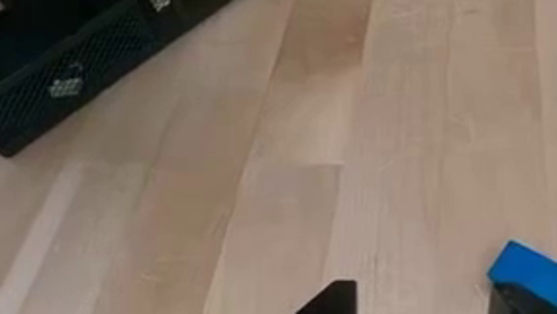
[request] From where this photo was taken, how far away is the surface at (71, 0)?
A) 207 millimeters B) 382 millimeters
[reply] B
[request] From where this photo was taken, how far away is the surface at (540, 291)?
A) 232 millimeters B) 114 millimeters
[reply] A
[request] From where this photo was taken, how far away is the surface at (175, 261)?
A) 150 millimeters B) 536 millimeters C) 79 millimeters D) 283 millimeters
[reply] D
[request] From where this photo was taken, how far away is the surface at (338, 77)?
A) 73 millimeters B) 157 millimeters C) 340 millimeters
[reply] C
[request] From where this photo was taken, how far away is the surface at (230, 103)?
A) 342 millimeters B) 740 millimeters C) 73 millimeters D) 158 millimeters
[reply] A
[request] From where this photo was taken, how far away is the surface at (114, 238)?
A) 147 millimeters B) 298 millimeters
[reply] B
